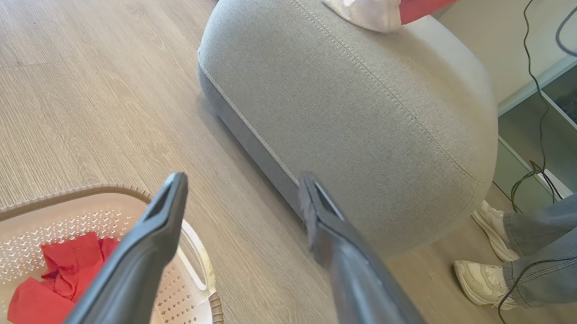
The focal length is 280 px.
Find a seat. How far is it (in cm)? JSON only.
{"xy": [345, 90], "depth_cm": 43.4}
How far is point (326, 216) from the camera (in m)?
0.085
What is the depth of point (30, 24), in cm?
60.3
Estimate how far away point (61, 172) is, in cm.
45.9
